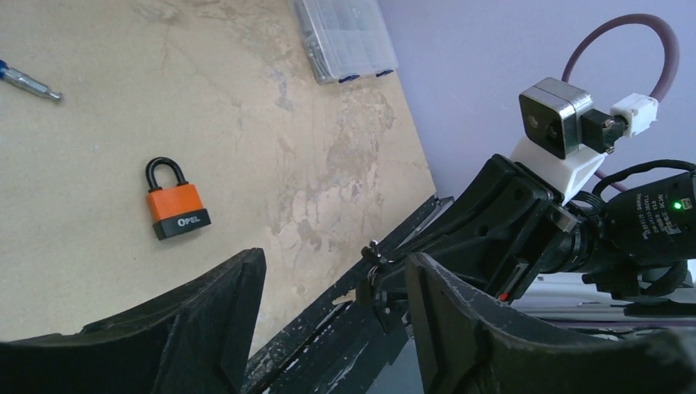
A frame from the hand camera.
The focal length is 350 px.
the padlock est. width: 1.6 inches.
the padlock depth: 12.2 inches.
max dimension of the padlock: 2.9 inches.
